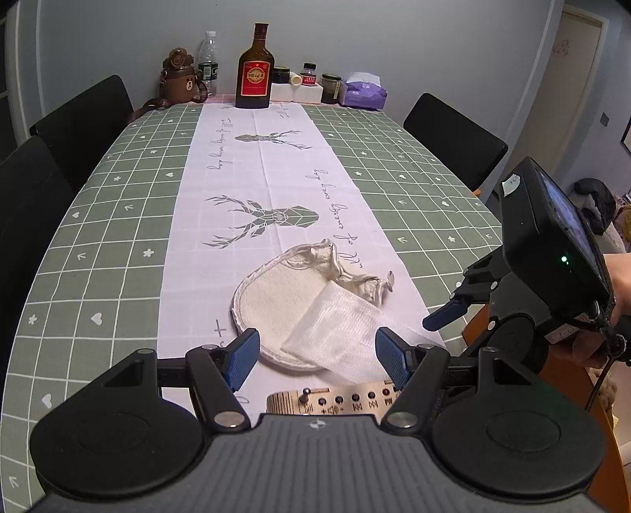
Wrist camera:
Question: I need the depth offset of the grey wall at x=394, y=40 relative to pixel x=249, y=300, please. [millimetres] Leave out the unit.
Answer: 501

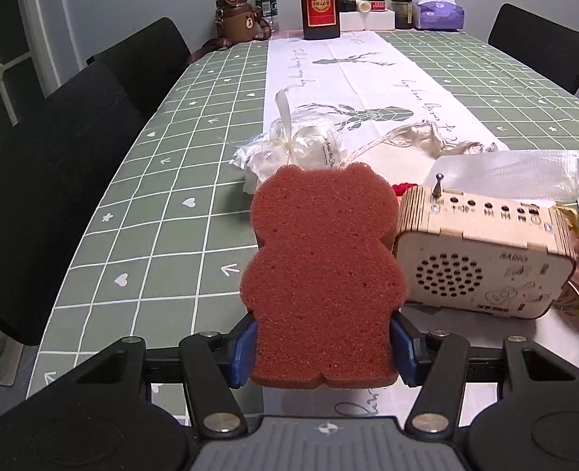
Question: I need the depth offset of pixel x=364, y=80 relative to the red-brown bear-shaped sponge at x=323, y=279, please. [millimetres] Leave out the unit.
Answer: 414

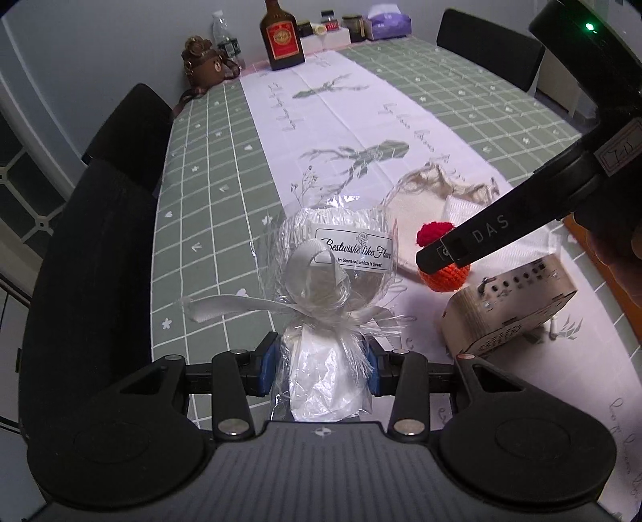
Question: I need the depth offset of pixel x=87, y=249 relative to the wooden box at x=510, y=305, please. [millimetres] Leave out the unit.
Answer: 109

